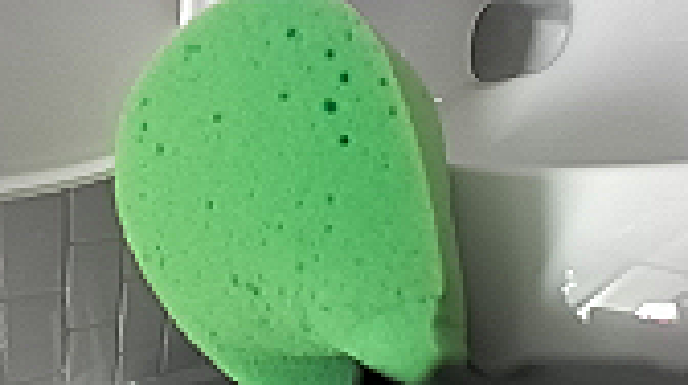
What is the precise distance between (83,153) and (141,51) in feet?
0.287

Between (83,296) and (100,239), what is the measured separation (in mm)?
105

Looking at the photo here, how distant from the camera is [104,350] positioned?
2.099 ft

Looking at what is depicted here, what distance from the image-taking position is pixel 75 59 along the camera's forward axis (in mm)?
253

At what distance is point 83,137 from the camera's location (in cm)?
26.3

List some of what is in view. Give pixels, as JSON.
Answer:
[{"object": "sponge", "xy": [276, 194]}]

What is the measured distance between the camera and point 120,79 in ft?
0.871

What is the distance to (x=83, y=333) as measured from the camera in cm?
60.8

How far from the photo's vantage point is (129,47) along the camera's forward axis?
0.861ft

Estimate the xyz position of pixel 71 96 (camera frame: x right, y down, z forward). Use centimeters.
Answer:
(-18.9, -7.2, 25.6)

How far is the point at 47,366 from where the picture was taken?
58.9cm

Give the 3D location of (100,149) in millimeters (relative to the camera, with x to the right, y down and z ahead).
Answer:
(-176, -35, 268)

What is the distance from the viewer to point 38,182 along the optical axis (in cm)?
24.8

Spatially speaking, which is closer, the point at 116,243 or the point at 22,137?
the point at 22,137

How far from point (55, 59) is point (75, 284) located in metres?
0.461

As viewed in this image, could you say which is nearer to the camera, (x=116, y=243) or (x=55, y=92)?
(x=55, y=92)

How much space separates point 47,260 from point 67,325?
0.128 m

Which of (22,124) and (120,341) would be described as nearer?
(22,124)
